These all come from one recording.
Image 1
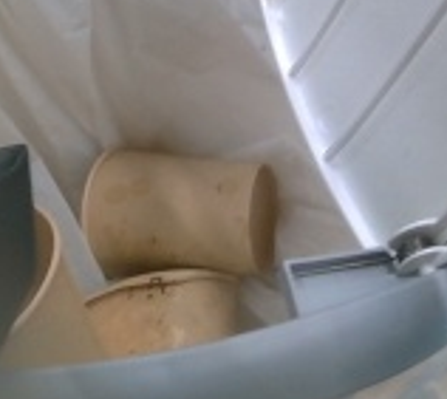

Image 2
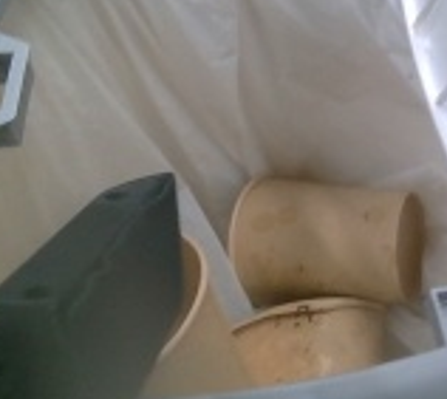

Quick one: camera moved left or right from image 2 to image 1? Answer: right
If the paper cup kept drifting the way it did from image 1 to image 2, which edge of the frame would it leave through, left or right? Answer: right
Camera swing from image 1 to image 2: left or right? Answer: left
